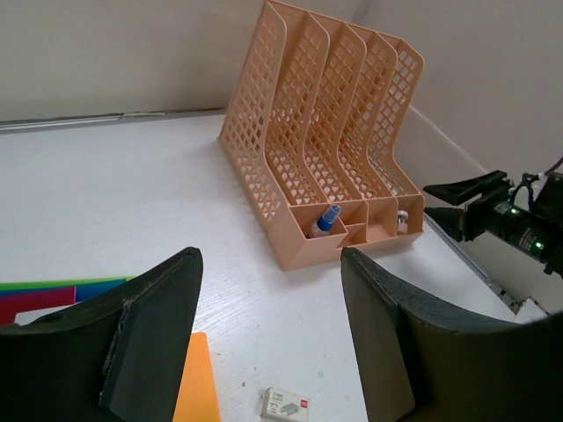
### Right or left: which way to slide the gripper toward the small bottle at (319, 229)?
right

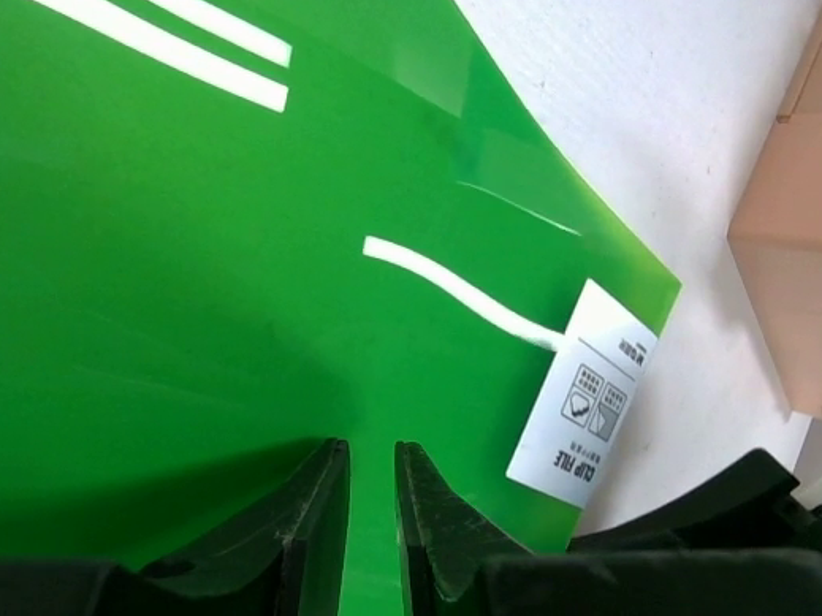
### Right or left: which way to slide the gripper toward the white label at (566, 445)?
right

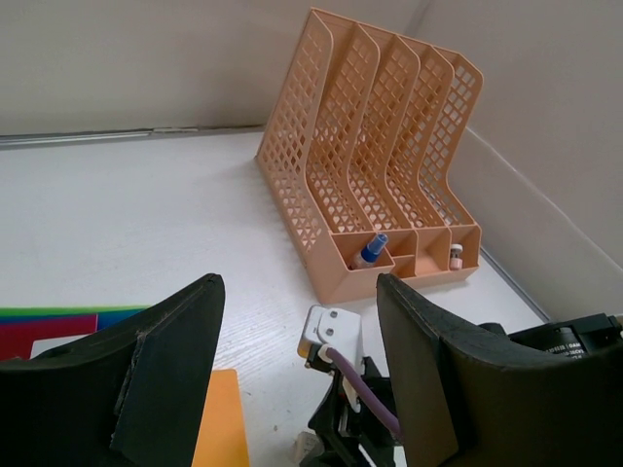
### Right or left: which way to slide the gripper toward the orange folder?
left

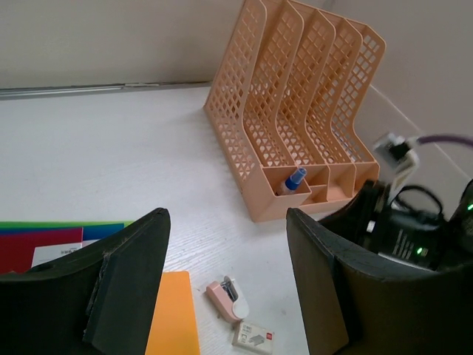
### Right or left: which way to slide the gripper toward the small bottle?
right

